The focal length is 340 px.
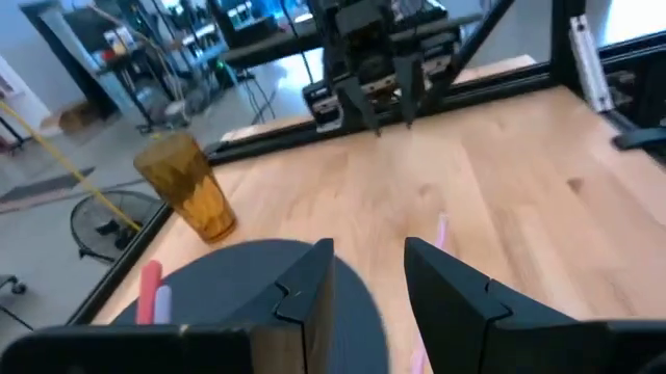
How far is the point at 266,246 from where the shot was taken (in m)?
0.465

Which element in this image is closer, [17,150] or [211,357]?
[211,357]

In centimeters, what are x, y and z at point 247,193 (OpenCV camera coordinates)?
(-16.1, 0.6, 61.1)

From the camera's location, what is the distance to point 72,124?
5.136 meters

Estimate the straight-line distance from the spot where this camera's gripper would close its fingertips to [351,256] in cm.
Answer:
30.6

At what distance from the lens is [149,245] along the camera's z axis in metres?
0.576

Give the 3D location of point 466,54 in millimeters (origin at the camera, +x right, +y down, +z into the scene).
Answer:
(220, -229, 562)

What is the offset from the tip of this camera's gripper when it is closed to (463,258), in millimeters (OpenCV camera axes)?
(125, 53, 246)

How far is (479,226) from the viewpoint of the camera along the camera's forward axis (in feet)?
1.255

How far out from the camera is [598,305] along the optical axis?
27.7 cm

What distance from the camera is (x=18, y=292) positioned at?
90.60 inches

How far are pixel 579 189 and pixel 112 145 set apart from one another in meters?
5.181

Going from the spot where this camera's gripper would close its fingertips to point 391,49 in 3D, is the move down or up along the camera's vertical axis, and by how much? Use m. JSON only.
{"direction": "up", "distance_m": 0.182}

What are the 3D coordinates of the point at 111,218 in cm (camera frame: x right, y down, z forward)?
(-109.5, 13.7, 163.3)

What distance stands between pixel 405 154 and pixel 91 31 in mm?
4535

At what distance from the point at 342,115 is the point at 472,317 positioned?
381mm

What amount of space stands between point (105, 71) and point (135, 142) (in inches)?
34.11

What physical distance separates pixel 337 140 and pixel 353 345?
42.5cm

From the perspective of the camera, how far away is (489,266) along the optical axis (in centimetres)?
33.8

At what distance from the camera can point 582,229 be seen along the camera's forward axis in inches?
13.30

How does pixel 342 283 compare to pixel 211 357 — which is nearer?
pixel 211 357

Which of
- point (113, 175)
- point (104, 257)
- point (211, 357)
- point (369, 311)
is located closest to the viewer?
point (211, 357)

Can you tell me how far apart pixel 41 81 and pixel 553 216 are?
6657 mm

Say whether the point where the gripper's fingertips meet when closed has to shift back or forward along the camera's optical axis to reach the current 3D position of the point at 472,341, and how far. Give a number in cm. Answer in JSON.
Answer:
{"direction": "back", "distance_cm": 4.6}

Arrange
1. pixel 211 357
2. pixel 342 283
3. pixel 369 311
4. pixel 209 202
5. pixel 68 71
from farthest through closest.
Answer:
pixel 68 71
pixel 209 202
pixel 342 283
pixel 369 311
pixel 211 357

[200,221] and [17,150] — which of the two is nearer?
[200,221]

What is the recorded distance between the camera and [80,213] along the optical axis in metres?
1.632
